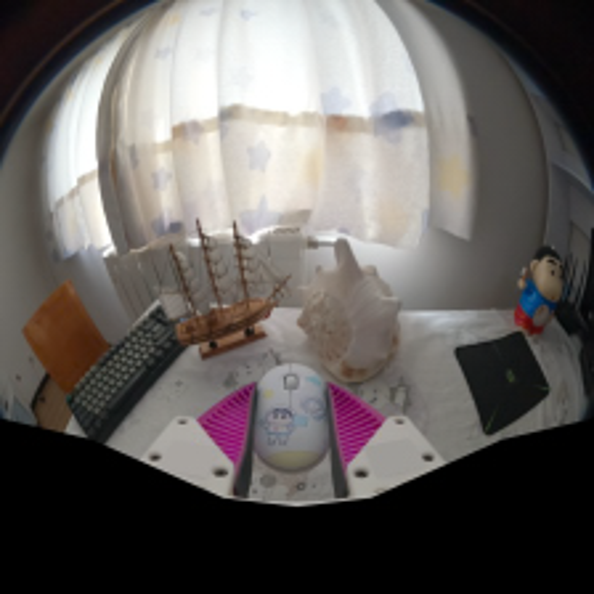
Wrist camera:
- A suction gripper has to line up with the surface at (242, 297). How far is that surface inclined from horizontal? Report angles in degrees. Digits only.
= 81
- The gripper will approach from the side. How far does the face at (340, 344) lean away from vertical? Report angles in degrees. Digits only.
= 15
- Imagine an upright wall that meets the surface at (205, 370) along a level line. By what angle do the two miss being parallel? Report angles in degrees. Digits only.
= 90
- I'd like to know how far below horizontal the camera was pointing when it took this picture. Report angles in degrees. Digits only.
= 35
